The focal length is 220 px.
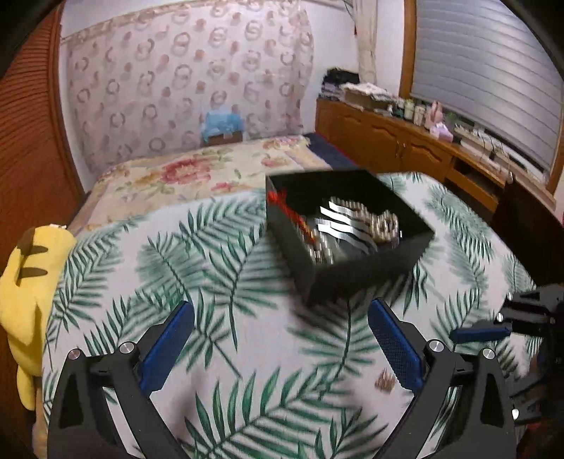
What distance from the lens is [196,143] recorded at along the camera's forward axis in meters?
1.755

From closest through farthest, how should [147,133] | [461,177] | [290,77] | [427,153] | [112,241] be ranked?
1. [112,241]
2. [461,177]
3. [427,153]
4. [147,133]
5. [290,77]

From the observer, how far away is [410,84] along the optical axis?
127.0 centimetres

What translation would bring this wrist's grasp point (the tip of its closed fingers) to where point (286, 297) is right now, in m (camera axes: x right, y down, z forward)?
(0.004, 0.014, 0.048)

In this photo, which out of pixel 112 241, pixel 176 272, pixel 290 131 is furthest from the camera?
pixel 290 131

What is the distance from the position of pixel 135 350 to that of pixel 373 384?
0.495ft

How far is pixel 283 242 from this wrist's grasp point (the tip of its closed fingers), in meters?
0.074

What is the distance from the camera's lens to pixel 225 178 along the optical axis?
92.4 centimetres

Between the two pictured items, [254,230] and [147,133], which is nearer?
[254,230]

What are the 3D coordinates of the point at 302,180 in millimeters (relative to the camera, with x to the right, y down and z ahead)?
(23, -65, 229)

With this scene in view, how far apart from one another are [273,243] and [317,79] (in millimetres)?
2252

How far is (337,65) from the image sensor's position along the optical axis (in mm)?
1641

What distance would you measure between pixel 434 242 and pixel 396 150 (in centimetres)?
135.3

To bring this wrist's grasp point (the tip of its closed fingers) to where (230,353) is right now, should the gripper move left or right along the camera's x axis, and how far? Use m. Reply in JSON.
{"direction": "left", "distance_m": 0.037}

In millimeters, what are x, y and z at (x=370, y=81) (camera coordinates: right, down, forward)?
(841, -1505, 1520)

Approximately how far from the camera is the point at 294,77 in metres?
1.625

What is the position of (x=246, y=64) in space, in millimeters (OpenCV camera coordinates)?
(-310, -1556, 1436)

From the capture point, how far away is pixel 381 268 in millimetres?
165

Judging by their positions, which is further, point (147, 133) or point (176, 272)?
point (147, 133)

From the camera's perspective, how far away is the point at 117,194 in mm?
779

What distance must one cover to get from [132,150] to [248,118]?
1128mm

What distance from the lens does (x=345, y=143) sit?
1.748 metres

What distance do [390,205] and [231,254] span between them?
0.580ft

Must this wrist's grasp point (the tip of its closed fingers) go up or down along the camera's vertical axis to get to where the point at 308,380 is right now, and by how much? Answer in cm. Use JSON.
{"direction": "down", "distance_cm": 6.3}

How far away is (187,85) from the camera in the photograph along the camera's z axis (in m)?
1.376

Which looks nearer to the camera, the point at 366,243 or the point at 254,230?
the point at 366,243

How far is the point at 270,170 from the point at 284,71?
4.472ft
